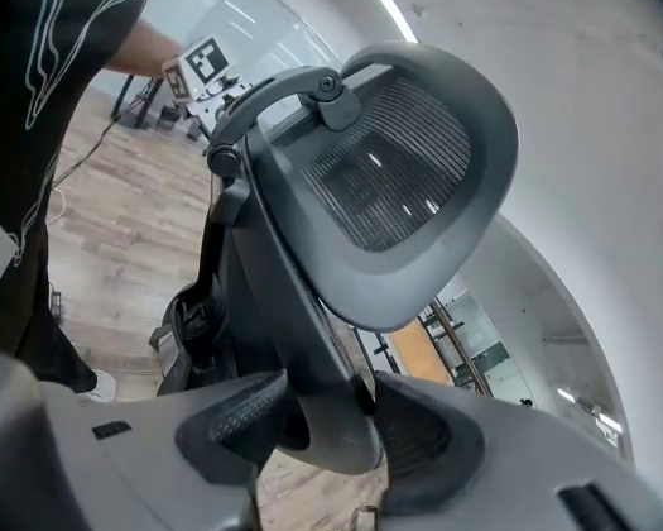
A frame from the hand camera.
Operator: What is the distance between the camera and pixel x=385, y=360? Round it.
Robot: 2.0 m
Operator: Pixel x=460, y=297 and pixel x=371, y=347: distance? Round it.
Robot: 6.7 m
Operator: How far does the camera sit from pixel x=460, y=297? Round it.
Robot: 6.8 m
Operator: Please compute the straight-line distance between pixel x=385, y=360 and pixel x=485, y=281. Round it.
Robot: 5.8 m
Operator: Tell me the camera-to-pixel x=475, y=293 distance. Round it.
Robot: 6.2 m
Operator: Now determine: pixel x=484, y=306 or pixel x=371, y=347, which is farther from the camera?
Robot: Pixel x=484, y=306
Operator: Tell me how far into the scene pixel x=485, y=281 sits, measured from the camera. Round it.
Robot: 5.4 m
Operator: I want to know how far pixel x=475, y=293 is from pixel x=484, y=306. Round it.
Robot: 0.6 m
